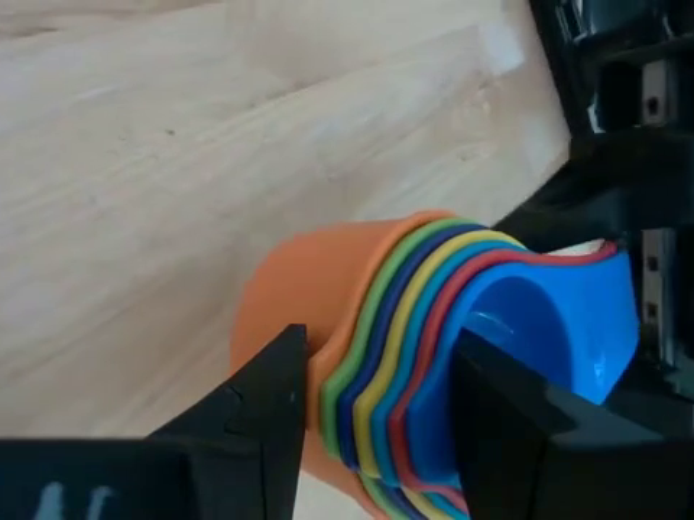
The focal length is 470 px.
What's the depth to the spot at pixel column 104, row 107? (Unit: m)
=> 0.158
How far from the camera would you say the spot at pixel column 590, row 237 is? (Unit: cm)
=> 17.0
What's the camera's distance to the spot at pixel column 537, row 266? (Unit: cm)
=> 11.4
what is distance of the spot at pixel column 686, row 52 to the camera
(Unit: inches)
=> 6.5
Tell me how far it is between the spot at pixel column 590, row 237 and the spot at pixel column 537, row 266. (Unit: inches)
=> 2.7
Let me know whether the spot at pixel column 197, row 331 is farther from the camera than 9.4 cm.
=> yes
